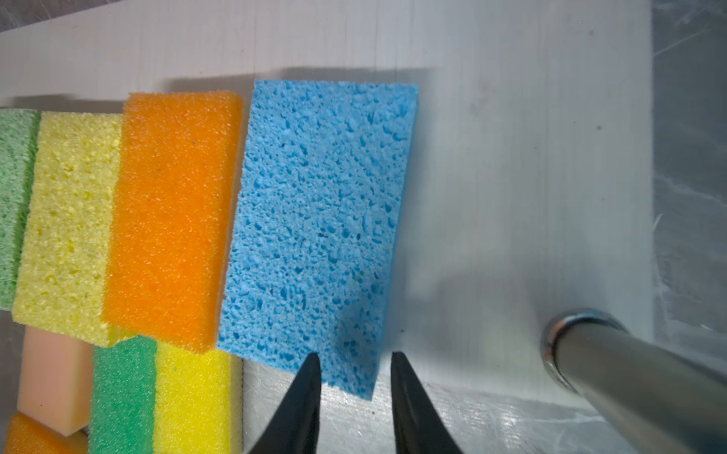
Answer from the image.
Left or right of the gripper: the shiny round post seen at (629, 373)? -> Right
